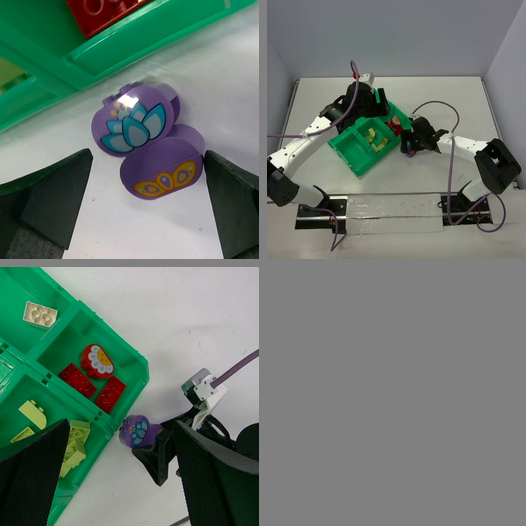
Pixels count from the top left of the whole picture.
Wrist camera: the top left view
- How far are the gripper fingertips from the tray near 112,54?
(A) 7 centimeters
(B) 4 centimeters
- A
